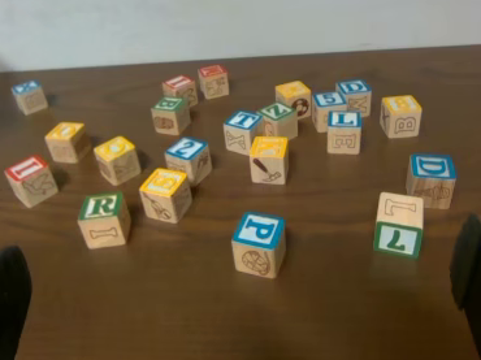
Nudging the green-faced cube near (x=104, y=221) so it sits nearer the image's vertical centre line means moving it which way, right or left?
Right
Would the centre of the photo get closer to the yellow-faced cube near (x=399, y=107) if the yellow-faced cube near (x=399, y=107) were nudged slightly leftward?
Yes
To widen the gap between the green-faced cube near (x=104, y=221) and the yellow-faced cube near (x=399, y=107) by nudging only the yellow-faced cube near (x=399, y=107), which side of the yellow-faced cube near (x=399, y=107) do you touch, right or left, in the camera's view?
Left
